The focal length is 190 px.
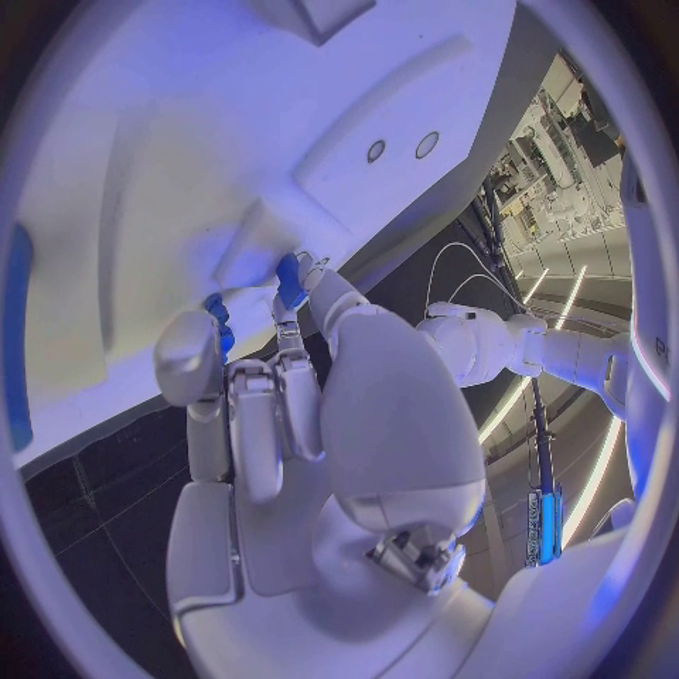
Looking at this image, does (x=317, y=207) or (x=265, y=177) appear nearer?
(x=265, y=177)

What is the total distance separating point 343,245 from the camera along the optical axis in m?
0.172

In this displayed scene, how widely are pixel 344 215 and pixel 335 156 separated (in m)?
0.051

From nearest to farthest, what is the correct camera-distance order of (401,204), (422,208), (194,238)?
(194,238) → (401,204) → (422,208)

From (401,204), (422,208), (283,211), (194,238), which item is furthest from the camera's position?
(422,208)

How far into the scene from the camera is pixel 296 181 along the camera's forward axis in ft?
0.265

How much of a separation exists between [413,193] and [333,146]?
134mm

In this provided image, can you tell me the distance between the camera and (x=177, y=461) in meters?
0.484

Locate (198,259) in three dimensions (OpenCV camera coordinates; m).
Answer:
(-0.068, -0.032, 0.080)

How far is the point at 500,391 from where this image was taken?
3.319 feet

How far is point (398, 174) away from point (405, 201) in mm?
63

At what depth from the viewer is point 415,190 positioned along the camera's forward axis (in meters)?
0.158

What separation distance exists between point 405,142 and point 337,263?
0.420 ft

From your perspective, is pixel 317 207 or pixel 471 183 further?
pixel 471 183

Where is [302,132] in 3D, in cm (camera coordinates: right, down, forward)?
(-1.3, -6.8, 6.0)

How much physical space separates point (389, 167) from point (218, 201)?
104mm

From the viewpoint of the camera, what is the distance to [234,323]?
0.168 metres

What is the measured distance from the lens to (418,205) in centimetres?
20.6

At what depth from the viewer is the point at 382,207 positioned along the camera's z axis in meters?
0.153

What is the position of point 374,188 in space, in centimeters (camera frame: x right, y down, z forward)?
(2.9, -8.5, 11.7)

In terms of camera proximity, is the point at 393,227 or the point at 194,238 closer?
the point at 194,238

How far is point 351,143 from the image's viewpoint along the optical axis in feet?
0.237

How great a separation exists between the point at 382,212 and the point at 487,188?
57.3 centimetres
